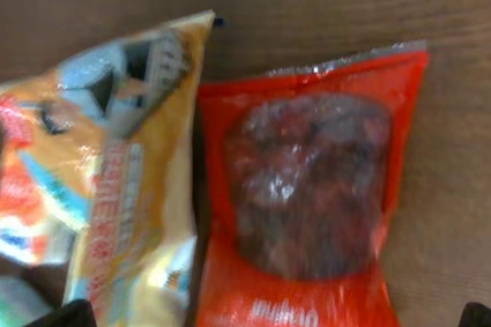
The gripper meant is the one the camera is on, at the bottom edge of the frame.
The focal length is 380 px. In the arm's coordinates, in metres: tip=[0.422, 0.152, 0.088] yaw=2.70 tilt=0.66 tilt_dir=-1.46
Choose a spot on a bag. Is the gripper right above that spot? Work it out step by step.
Bag: at (307, 125)
Where the gripper would land: (326, 290)
Error right in the picture: about -0.009 m
Error up in the picture: about 0.066 m
Picture right, in the arm's axes = (cos(yaw), sin(yaw)) = (cos(2.70), sin(2.70)) = (-0.904, 0.427)
Picture up, in the arm's axes = (-sin(yaw), cos(yaw)) = (-0.427, -0.904)
Move = error right * picture right + error up * picture up = -0.009 * (-0.904, 0.427) + 0.066 * (-0.427, -0.904) = (-0.020, -0.064) m
Target = tip + move = (0.422, 0.152) + (-0.020, -0.064) = (0.402, 0.088) m
Distance to move = sqrt((-0.020)^2 + (-0.064)^2) = 0.067 m
Lined up (within 0.02 m)? 0.067 >= 0.02, so no
